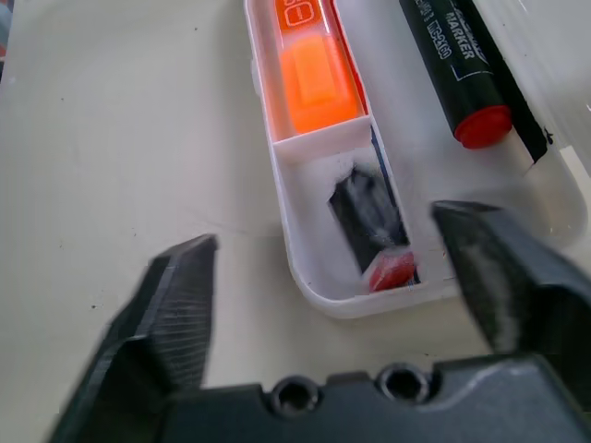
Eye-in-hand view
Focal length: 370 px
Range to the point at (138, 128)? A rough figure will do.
17 cm.
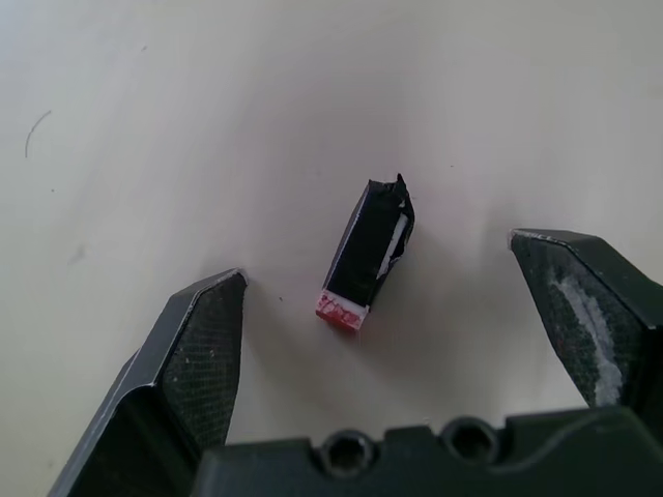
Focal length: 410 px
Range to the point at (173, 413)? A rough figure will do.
6 cm.
